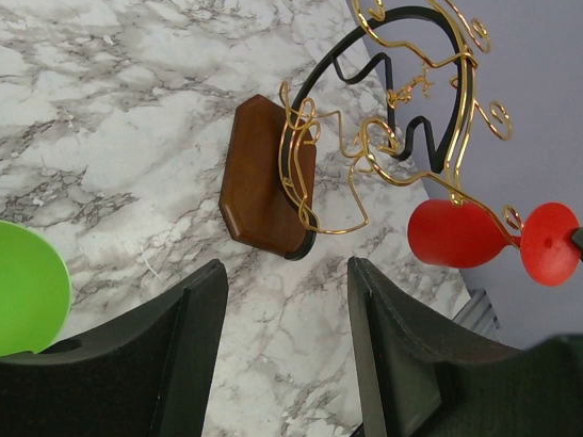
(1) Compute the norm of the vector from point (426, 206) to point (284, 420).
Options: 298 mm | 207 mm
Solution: 298 mm
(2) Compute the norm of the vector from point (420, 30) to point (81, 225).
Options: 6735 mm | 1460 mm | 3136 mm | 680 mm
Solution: 680 mm
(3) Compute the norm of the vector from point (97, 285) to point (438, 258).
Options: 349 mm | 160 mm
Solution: 349 mm
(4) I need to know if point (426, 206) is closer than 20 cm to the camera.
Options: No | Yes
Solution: No
